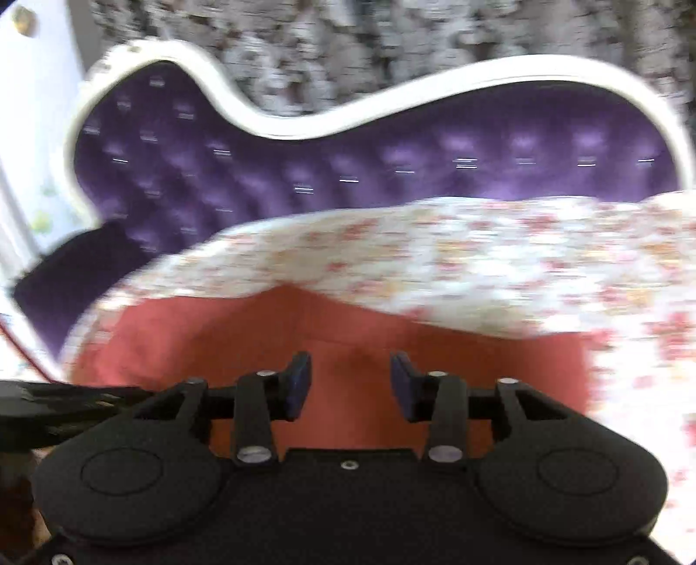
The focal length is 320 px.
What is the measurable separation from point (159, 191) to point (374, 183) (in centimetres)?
48.3

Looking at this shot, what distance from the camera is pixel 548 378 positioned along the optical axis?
19.4cm

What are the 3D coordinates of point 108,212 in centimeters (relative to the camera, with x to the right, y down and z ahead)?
(-57.8, -17.2, 59.9)

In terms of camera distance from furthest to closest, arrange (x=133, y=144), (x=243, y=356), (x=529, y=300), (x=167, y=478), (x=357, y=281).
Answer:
(x=133, y=144), (x=357, y=281), (x=243, y=356), (x=529, y=300), (x=167, y=478)

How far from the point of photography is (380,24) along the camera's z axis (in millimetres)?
389

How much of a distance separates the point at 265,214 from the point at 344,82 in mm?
299

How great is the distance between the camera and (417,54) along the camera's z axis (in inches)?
15.99

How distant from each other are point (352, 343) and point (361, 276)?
0.369ft

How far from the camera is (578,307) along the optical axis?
233mm

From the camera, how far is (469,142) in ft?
1.36

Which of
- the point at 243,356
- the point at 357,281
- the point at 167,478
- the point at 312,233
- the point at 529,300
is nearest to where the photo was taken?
the point at 167,478

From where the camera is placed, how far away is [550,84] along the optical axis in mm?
330

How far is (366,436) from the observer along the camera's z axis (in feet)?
0.68

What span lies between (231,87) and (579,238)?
2.194 feet

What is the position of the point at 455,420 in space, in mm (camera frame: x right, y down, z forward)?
(24, 32, 68)

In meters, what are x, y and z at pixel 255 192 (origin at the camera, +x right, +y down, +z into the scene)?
(-0.191, -0.184, 0.610)

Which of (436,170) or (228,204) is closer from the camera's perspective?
(436,170)

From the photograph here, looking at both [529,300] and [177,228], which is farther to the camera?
[177,228]

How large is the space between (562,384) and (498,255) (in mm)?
176

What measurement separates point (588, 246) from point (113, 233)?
0.89m

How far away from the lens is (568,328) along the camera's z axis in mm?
222

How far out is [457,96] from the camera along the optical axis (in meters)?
0.40

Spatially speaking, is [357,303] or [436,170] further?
[436,170]
